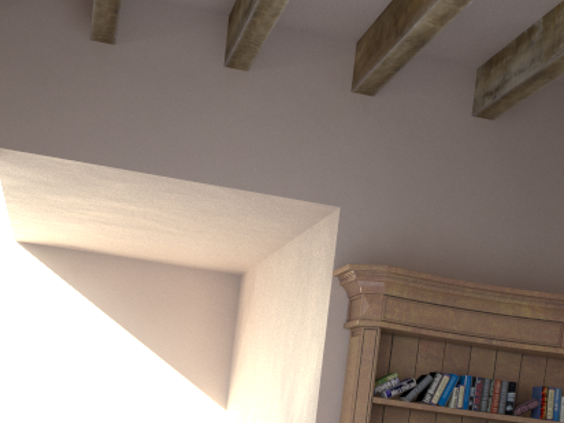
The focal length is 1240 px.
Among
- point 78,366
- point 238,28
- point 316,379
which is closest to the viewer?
point 238,28

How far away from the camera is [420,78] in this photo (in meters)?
5.69

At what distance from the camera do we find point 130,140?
5429mm

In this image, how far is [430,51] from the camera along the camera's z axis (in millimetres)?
5614

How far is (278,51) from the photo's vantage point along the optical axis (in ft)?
18.3

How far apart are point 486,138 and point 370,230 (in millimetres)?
653

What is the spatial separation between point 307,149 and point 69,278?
3090 millimetres

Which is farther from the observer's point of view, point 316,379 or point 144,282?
point 144,282

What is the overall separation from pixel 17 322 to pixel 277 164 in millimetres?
3179

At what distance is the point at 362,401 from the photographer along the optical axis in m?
5.16

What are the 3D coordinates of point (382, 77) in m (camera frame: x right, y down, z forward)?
(0.41, -0.50, 5.35)

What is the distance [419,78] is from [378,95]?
0.19 m

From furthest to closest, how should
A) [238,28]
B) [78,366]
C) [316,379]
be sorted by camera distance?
[78,366] > [316,379] > [238,28]

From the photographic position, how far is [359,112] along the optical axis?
18.4ft

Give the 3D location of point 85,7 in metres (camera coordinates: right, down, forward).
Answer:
(-0.76, -0.75, 5.47)

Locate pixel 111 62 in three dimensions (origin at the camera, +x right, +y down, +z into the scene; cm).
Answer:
(-67, -55, 546)

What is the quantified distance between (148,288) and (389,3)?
360 centimetres

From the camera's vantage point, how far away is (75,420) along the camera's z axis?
318 inches

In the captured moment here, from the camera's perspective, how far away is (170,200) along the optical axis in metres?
5.97

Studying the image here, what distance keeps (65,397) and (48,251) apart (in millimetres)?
902

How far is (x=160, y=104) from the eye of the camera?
547 cm

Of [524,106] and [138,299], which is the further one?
[138,299]

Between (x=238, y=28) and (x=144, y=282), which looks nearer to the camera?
(x=238, y=28)
